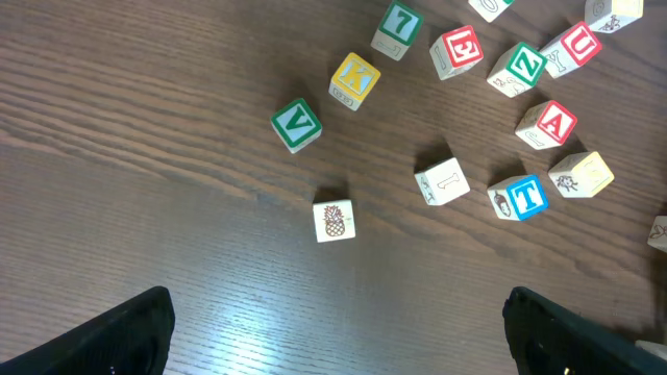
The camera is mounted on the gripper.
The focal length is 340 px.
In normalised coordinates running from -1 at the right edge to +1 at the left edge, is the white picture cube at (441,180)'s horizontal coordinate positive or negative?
negative
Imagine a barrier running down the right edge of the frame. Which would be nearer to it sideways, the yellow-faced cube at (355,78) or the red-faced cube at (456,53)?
the red-faced cube
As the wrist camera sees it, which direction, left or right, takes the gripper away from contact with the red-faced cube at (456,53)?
left
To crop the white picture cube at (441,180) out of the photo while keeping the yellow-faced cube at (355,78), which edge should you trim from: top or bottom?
bottom
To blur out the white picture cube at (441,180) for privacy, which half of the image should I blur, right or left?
right
